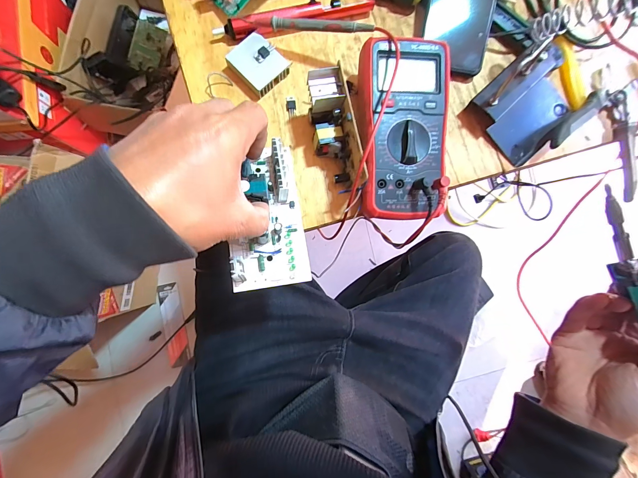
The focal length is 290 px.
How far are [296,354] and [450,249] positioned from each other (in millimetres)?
335

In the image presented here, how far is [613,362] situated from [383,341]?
0.247 metres

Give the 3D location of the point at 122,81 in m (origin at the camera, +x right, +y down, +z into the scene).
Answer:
(-0.554, -0.444, 0.809)

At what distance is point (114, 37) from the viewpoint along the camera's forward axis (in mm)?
772

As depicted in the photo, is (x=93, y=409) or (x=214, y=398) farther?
(x=93, y=409)

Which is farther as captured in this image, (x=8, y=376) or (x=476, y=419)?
(x=476, y=419)

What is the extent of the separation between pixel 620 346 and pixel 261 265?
0.379 meters

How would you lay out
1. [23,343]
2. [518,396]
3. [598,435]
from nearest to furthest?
[23,343]
[598,435]
[518,396]

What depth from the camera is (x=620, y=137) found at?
1.133ft

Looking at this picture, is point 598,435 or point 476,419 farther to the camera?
point 476,419

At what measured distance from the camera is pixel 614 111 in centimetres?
35.1

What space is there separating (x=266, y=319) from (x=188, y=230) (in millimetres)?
251

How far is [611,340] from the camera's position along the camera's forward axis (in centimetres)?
30.3

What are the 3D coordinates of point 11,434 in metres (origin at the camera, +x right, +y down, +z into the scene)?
(-0.800, 0.511, 0.747)

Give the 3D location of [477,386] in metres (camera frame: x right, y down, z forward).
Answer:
(0.494, 0.461, 0.896)

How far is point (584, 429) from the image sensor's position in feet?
0.889

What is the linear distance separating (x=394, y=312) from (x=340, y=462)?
0.252 m

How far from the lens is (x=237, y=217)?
195 mm

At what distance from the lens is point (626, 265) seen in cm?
25.1

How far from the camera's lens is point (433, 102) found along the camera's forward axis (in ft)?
0.962

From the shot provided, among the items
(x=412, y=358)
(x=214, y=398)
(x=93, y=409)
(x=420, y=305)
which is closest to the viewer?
(x=214, y=398)

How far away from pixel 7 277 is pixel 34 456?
3.400 ft

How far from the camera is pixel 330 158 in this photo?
328mm
